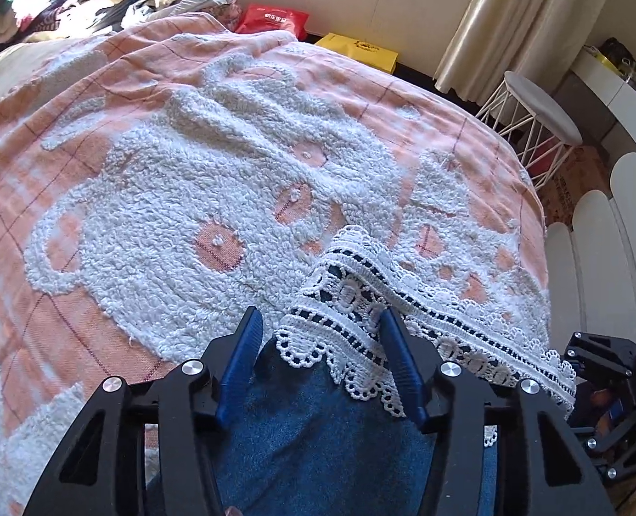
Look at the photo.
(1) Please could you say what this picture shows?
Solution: The picture shows black gripper arms with blue tips reaching toward a lace-trimmed dark blue fabric item on a bed.
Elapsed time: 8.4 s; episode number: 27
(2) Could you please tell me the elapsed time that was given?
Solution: The elapsed time given is 8.4 s.
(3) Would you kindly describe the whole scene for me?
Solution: A bed is covered with a plaid blanket that has fluffy raised patterns, and a dark blue fabric item with lace trim lies on it between the gripper's jaws. Beyond the bed there are a couple of colourful packages, a pale curtain and a round-topped stool with thin wire-like legs. Part of a white, panelled seat or chair back can be seen at the right.
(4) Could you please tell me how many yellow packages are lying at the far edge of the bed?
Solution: There is one yellow package.
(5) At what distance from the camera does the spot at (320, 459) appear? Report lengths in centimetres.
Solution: 8.7
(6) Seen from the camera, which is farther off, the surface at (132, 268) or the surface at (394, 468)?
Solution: surface at (132, 268)
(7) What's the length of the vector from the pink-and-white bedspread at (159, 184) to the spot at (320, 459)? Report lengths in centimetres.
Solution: 15.6
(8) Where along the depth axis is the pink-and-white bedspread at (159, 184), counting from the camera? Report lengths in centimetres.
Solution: 13.7
